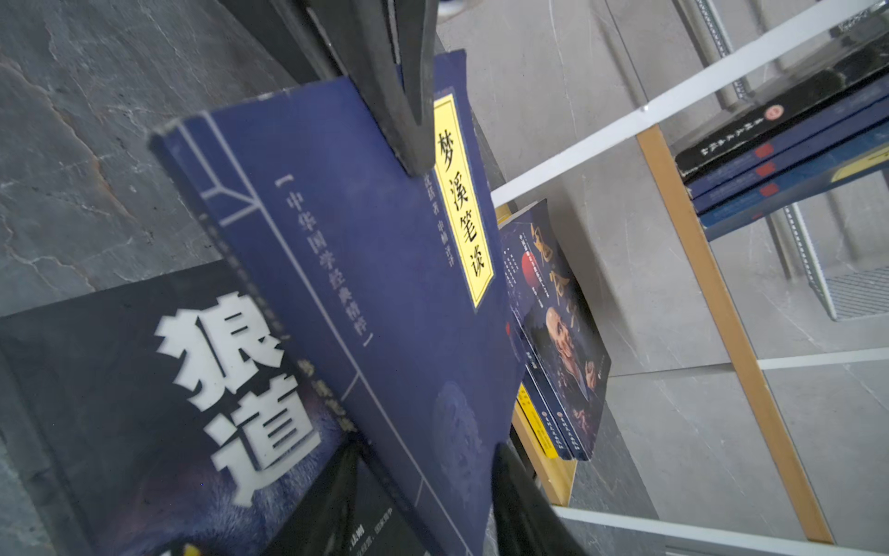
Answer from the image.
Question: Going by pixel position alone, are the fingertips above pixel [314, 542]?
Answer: Yes

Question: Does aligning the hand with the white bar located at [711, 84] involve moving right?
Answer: Yes

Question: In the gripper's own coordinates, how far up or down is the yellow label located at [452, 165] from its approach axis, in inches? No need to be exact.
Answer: Up: 3 inches

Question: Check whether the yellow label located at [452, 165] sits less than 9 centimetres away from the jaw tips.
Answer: No

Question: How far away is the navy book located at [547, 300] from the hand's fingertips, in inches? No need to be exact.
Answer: 10 inches

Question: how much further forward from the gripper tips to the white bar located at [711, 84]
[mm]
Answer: 117 millimetres

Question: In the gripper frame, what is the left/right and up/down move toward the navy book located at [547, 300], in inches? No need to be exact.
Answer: Right: 5 inches; down: 3 inches

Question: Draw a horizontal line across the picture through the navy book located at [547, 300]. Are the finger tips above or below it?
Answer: Below

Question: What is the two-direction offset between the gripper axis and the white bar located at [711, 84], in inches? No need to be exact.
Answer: Right: 6 inches; up: 4 inches

